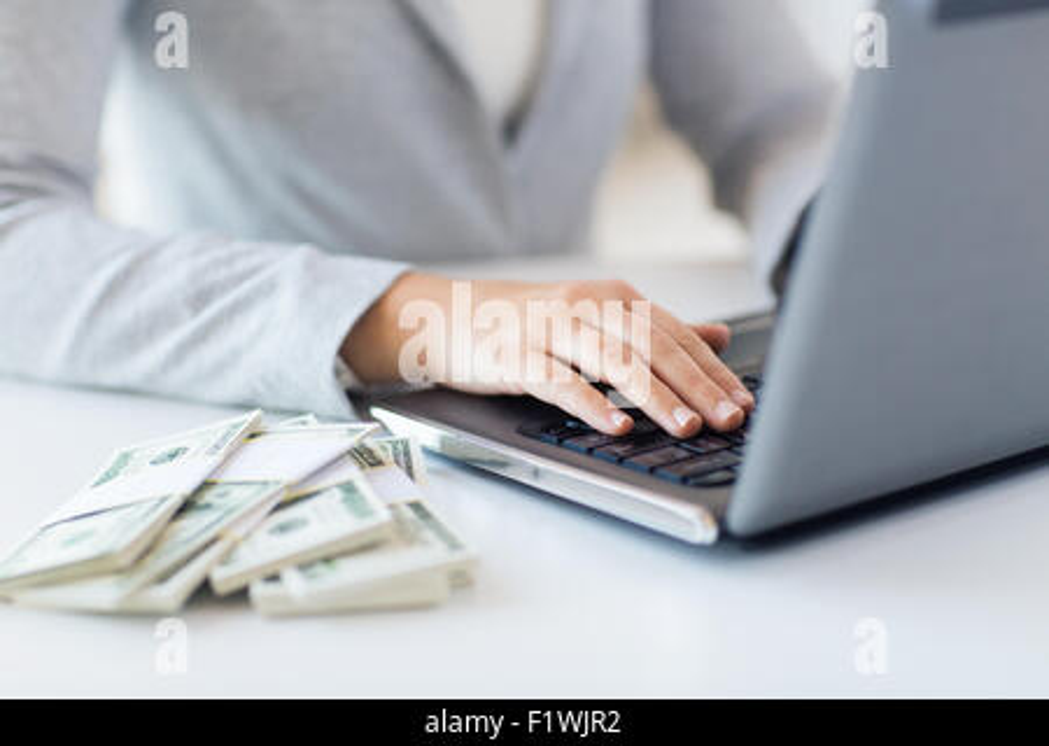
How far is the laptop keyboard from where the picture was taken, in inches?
31.8

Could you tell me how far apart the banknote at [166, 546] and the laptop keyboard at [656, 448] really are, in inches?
8.5

